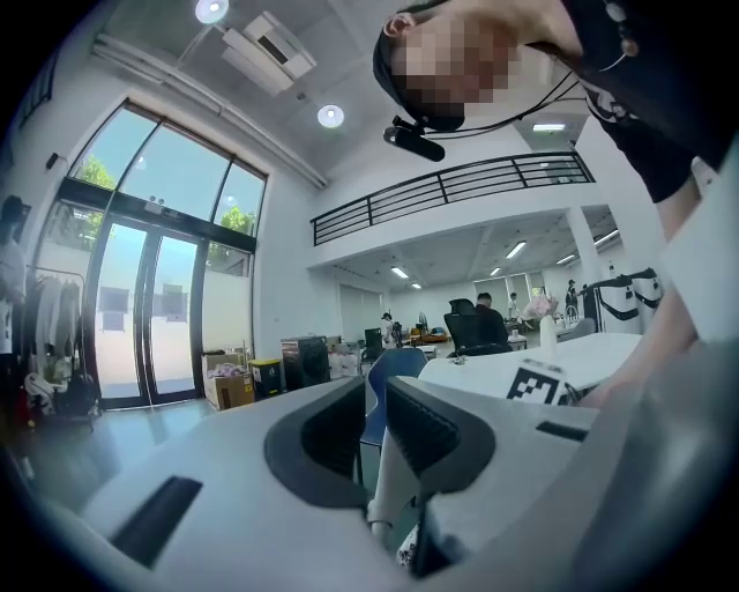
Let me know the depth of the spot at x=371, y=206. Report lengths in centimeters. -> 330.4 centimeters
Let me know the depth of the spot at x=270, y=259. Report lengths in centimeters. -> 289.5 centimeters
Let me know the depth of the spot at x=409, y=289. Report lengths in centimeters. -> 682.8 centimeters
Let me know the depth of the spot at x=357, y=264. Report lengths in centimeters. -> 445.9 centimeters
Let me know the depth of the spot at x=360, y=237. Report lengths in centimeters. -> 315.2 centimeters
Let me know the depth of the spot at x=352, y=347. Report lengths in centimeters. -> 385.9 centimeters
